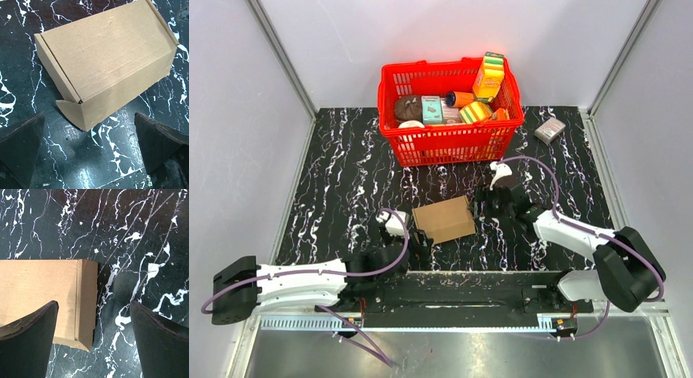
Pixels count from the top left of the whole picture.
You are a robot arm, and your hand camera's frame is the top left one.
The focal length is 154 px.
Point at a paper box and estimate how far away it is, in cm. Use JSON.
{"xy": [106, 59], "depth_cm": 18.4}
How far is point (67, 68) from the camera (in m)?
0.167
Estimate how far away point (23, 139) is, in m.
0.101
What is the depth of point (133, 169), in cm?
21.2
